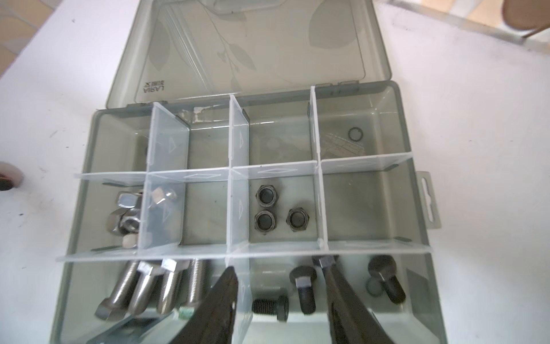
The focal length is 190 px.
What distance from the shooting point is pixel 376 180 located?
0.196 meters

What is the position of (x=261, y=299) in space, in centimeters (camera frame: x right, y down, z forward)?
(-1.7, 11.4, 18.0)

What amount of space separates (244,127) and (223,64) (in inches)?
3.69

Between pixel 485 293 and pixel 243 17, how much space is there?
15.01 inches

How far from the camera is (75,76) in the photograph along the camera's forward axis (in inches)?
10.55

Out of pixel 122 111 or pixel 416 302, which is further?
pixel 122 111

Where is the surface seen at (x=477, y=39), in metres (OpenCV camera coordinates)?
(0.232, -0.142, 0.225)

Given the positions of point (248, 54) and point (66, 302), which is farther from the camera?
point (248, 54)

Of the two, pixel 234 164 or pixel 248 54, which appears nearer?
pixel 234 164

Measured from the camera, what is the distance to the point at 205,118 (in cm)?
21.6

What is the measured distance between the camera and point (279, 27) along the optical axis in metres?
0.243

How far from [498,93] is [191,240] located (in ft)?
1.188

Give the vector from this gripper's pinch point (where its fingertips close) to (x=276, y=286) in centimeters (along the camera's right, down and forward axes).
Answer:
(-0.4, 5.5, 9.1)

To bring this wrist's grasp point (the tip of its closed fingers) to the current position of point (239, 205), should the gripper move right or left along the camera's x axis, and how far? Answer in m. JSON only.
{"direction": "left", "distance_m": 0.037}

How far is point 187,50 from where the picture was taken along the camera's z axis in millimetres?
250

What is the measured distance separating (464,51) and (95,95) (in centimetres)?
46.3

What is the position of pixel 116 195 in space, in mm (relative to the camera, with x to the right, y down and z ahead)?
(-175, 27, 206)

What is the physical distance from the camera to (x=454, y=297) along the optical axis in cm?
17.2

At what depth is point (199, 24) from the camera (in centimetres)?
25.9

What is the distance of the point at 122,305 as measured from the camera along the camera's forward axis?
0.598 ft

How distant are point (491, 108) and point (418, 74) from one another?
81mm

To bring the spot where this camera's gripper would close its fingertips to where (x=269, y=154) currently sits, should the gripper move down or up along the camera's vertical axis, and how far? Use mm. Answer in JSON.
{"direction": "up", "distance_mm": 65}

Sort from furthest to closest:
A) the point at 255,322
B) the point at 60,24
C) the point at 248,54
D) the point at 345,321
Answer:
1. the point at 60,24
2. the point at 248,54
3. the point at 255,322
4. the point at 345,321

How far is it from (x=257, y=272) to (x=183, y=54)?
261mm

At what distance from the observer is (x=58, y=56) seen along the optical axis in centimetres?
27.9

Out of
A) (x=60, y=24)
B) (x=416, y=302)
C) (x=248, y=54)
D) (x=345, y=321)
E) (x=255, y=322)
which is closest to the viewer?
(x=345, y=321)

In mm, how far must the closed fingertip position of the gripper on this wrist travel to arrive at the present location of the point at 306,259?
102
